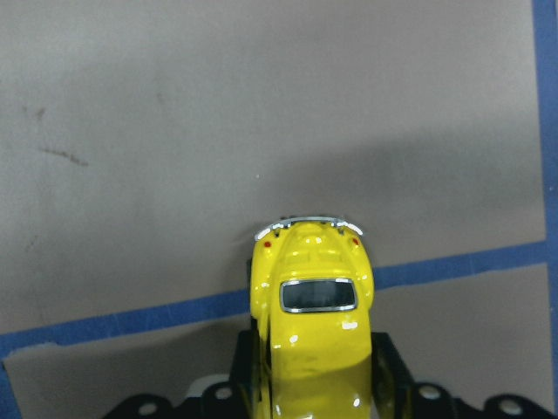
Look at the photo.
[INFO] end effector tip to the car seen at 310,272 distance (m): 0.04
